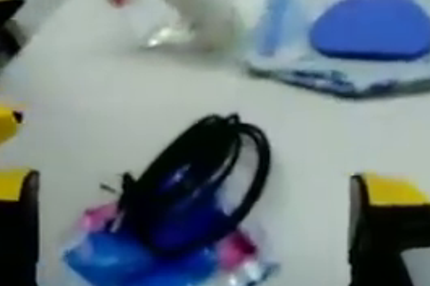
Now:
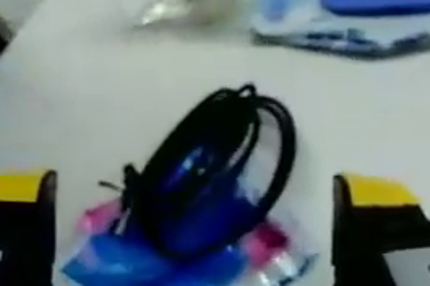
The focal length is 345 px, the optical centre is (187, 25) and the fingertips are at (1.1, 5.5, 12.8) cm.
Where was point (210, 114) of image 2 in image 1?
[199, 135]
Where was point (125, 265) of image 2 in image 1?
[118, 258]
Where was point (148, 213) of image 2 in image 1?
[139, 215]
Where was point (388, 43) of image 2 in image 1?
[364, 86]
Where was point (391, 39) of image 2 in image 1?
[367, 83]
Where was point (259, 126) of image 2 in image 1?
[240, 148]
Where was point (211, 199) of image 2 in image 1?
[193, 207]
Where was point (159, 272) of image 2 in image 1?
[145, 266]
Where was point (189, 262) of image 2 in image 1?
[171, 259]
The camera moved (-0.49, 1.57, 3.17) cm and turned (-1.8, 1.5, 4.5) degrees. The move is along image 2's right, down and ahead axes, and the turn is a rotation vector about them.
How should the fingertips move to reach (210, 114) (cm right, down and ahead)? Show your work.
In image 1: (199, 135)
Lens distortion: too large to triangulate
Depth by eye ≈ 21.3 cm
Right of the camera = (x - centre x) * depth / focal length = (210 - 187) * 21.3 / 345 = 1.4 cm
Down from the camera = (y - centre y) * depth / focal length = (114 - 25) * 21.3 / 345 = 5.5 cm
Offset = (right, down, depth) - fingertips = (1.4, 5.5, 21.3) - (1.1, 5.5, 12.8) = (0.3, 0.0, 8.5) cm
If I closed now, would that point be between the fingertips? no
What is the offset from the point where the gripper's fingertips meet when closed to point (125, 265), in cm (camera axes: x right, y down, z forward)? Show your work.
In image 1: (118, 258)
Lens distortion: too large to triangulate
Depth by eye ≈ 16.1 cm
Right of the camera ≈ -3.6 cm
Down from the camera ≈ 13.8 cm
Offset = (right, down, depth) - fingertips = (-3.6, 13.8, 16.1) - (1.1, 5.5, 12.8) = (-4.7, 8.3, 3.3) cm
If I closed now, would that point be between the fingertips? no
